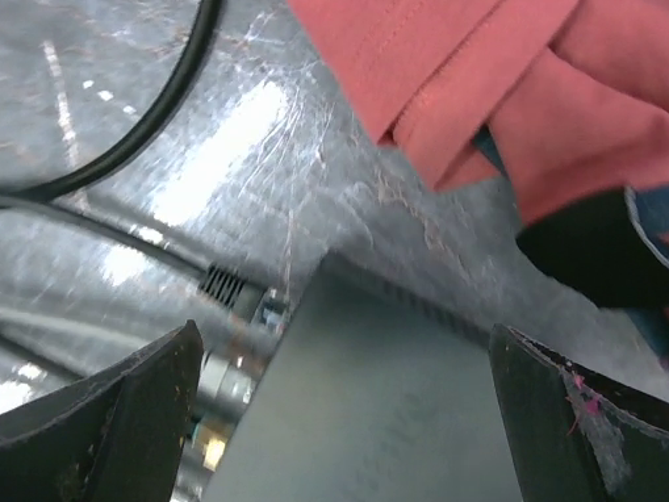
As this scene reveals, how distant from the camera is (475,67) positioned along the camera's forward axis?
0.468 feet

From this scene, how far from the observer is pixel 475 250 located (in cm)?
18.1

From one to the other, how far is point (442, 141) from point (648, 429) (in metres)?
0.10

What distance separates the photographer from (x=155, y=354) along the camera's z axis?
0.12m

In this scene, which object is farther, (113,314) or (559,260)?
(113,314)

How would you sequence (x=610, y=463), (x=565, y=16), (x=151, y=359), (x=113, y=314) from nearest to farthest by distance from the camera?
(x=610, y=463)
(x=151, y=359)
(x=565, y=16)
(x=113, y=314)

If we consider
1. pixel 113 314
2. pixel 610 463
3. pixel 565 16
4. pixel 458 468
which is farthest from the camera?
pixel 113 314

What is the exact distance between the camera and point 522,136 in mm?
151

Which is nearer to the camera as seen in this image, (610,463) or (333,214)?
(610,463)

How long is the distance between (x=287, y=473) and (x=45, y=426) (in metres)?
0.11

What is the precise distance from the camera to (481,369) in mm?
163

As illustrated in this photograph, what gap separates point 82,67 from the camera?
18.5 centimetres

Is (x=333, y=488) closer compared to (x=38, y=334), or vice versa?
(x=333, y=488)

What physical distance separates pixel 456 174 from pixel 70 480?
13.8cm

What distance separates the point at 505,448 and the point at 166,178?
5.95 inches

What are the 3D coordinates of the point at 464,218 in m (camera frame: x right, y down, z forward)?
(0.046, -0.011, 0.179)

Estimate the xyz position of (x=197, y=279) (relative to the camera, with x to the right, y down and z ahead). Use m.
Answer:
(-0.048, 0.010, 0.182)

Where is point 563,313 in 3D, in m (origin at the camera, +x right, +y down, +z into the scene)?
(0.082, 0.022, 0.182)

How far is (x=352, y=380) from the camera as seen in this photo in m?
0.17

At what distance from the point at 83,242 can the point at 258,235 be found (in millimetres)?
68

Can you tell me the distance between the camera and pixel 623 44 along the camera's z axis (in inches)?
5.70

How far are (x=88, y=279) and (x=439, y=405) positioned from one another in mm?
139

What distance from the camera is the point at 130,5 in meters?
0.18
